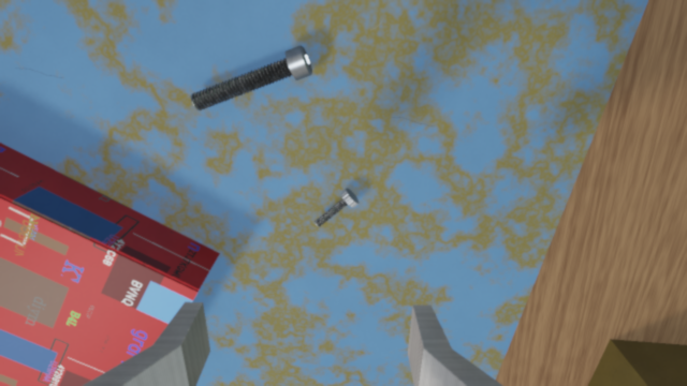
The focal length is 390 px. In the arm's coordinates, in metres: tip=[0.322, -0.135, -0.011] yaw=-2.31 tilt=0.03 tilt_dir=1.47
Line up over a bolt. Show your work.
Bolt: pixel (338, 206)
Spot straight below the gripper: (324, 219)
Offset right in the picture: about 0.007 m
Offset up in the picture: about 0.010 m
Picture right, in the arm's axes = (cos(yaw), sin(yaw)) = (cos(-2.31), sin(-2.31)) = (-0.674, -0.739)
Picture up, in the arm's axes = (-sin(yaw), cos(yaw)) = (0.739, -0.674)
Move = offset right * picture right + offset up * picture up = 0.007 * (-0.674, -0.739) + 0.010 * (0.739, -0.674) = (0.003, -0.012) m
Target = tip + move = (0.322, -0.135) + (0.003, -0.012) = (0.325, -0.147) m
Distance to move = sqrt(0.003^2 + (-0.012)^2) = 0.012 m
Lined up before moving (within 0.02 m)? 0.012 < 0.02, so yes
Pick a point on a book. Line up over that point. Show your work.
Book: pixel (83, 277)
Spot straight below the gripper: (324, 219)
Offset right in the picture: about -0.107 m
Offset up in the picture: about -0.016 m
Picture right, in the arm's axes = (cos(yaw), sin(yaw)) = (cos(-2.31), sin(-2.31)) = (-0.674, -0.739)
Picture up, in the arm's axes = (-sin(yaw), cos(yaw)) = (0.739, -0.674)
Move = offset right * picture right + offset up * picture up = -0.107 * (-0.674, -0.739) + (-0.016) * (0.739, -0.674) = (0.060, 0.090) m
Target = tip + move = (0.322, -0.135) + (0.060, 0.090) = (0.382, -0.045) m
Distance to move = sqrt(0.060^2 + 0.090^2) = 0.108 m
Lined up before moving (within 0.02 m)? 0.108 >= 0.02, so no
